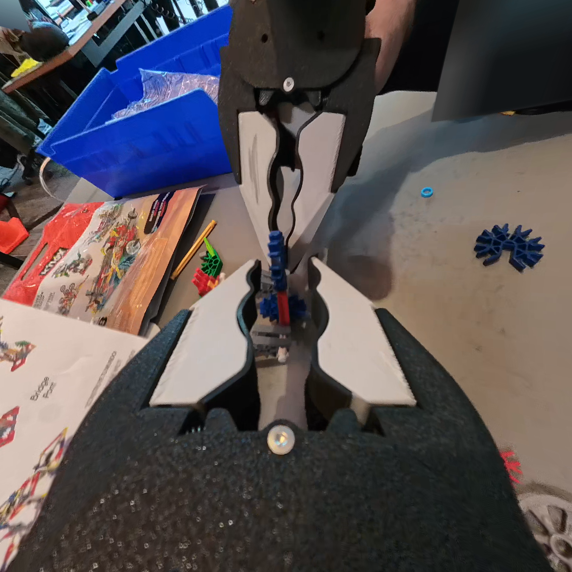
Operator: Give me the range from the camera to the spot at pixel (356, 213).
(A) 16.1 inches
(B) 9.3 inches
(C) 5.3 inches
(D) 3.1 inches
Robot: B
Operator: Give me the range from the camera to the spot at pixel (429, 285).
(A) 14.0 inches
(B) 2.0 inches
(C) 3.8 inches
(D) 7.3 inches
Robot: D
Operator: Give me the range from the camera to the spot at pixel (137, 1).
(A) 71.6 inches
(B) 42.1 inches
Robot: A
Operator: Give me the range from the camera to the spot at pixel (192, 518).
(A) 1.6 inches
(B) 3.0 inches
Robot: A
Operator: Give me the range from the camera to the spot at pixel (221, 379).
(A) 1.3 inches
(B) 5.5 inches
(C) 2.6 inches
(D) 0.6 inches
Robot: C
